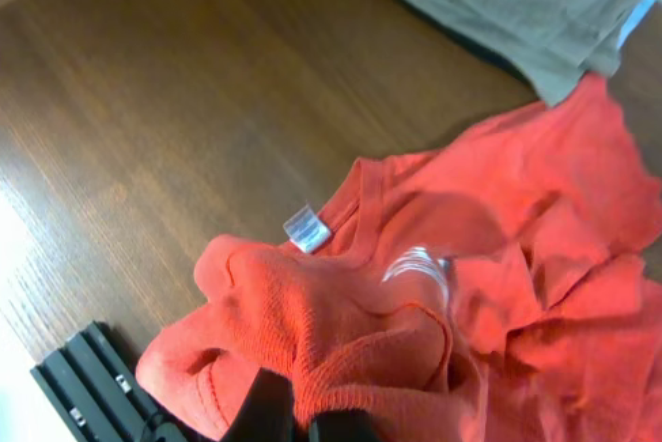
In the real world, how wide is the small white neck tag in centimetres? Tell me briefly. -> Approximately 3.5 cm.
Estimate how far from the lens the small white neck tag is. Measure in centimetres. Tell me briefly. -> 41.5 cm from the camera.
